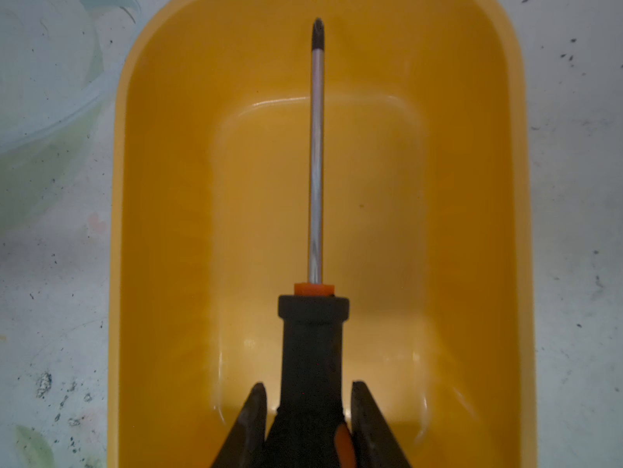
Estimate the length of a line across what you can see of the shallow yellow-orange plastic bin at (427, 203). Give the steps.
True span ≈ 16.6 cm
Opposite edges: (112, 233), (529, 233)
Span in pixels = 529 − 112 = 417 px
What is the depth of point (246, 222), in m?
0.169
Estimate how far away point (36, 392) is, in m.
0.191
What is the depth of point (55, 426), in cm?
18.8
